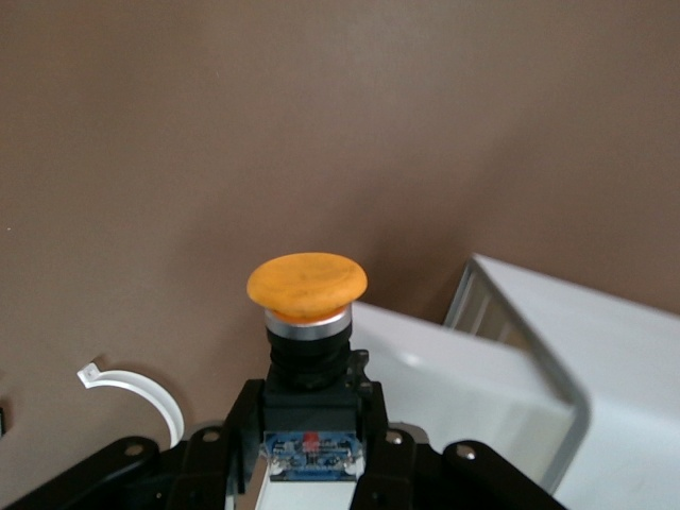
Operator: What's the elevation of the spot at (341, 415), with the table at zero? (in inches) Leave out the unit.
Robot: 13.2
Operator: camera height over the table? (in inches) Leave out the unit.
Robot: 17.9
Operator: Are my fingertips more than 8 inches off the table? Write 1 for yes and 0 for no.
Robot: 1
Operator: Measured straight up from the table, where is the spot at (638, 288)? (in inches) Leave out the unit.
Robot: 0.0
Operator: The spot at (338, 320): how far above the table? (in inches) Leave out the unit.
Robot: 13.0
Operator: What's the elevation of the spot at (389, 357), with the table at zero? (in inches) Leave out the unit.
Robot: 9.5
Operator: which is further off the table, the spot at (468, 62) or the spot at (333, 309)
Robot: spot at (333, 309)
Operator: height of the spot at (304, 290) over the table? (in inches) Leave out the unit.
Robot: 13.0
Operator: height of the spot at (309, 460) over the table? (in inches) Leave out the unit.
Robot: 13.1
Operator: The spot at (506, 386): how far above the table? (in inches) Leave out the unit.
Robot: 9.6
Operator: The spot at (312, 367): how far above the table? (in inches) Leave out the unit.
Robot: 13.1
